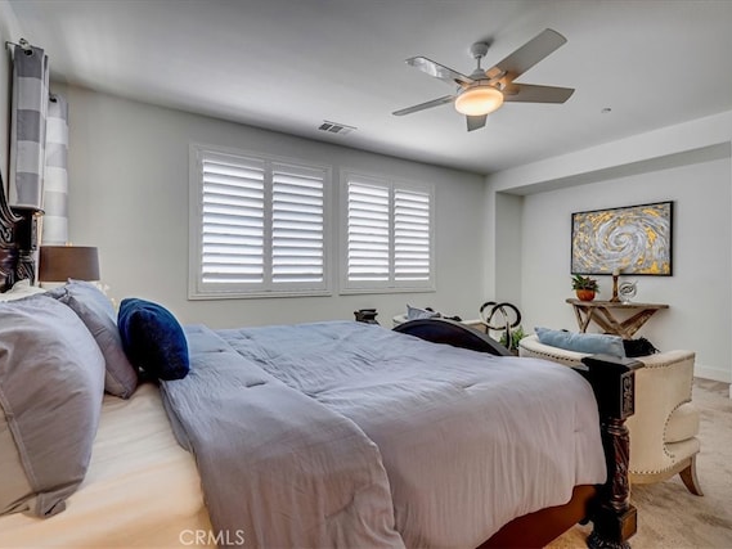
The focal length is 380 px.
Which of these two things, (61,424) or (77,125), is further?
(77,125)

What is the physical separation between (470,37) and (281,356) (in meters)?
2.36

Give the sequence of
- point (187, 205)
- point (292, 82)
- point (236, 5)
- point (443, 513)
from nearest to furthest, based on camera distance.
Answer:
point (443, 513), point (236, 5), point (292, 82), point (187, 205)

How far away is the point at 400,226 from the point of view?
5166mm

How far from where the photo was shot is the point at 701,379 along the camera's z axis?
13.6 feet

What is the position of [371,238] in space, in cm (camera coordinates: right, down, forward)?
(7, -46, 490)

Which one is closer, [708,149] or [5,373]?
[5,373]

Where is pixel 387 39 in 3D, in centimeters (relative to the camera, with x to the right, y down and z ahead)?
(15, -158, 255)

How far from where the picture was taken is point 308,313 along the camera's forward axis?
4.43m

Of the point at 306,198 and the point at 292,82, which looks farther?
the point at 306,198

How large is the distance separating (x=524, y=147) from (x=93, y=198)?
4.62m

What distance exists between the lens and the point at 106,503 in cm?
76

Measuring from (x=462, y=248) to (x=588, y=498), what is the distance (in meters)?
4.51

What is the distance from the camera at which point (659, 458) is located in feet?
5.74

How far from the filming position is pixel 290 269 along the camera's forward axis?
4290 millimetres

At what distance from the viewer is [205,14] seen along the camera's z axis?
91.3 inches

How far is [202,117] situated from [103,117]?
82 cm

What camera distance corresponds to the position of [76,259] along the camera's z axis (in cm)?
255

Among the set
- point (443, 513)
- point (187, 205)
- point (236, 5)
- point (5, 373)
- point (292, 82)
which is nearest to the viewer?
point (5, 373)

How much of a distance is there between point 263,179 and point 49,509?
373 centimetres

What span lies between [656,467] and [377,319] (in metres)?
3.46

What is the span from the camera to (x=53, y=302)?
1250 millimetres

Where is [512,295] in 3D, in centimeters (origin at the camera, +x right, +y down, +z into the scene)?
(236, 33, 605)
